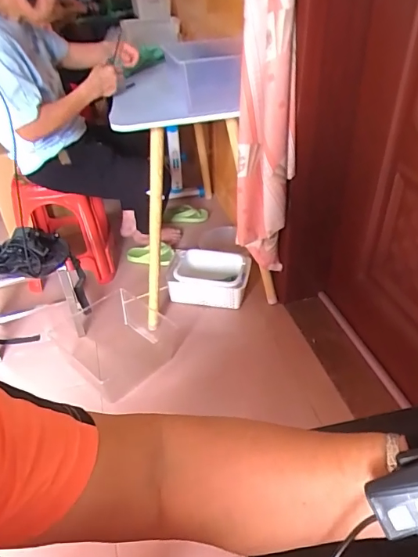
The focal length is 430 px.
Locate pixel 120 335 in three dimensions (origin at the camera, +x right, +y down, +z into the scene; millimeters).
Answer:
(-302, 195, 1490)

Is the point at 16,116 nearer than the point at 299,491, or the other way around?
the point at 299,491

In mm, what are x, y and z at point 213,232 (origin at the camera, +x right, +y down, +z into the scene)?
(18, -196, 1859)

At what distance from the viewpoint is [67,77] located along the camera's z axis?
1.356 m

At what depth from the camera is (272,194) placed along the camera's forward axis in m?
1.248

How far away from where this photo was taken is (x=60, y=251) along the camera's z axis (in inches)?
54.24

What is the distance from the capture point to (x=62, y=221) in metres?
1.833

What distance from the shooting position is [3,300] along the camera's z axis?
172.7cm

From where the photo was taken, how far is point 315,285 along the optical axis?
1.633m

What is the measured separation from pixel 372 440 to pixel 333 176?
1222 mm

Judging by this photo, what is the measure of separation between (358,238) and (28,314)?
45.20 inches

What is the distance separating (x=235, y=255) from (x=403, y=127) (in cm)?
77.4

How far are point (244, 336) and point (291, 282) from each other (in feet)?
0.890

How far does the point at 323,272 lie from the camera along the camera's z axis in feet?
5.101

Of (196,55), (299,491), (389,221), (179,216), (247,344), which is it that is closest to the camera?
(299,491)

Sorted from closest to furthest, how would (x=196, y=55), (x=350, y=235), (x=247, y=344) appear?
(x=196, y=55)
(x=350, y=235)
(x=247, y=344)

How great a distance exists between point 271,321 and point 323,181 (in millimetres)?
535

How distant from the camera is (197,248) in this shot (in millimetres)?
1736

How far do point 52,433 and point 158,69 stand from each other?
51.24 inches

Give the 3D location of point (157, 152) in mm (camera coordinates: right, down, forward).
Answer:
(-154, -379, 1302)

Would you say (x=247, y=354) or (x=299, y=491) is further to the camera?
(x=247, y=354)

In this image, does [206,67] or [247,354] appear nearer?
[206,67]

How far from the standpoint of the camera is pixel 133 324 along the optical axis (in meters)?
1.496
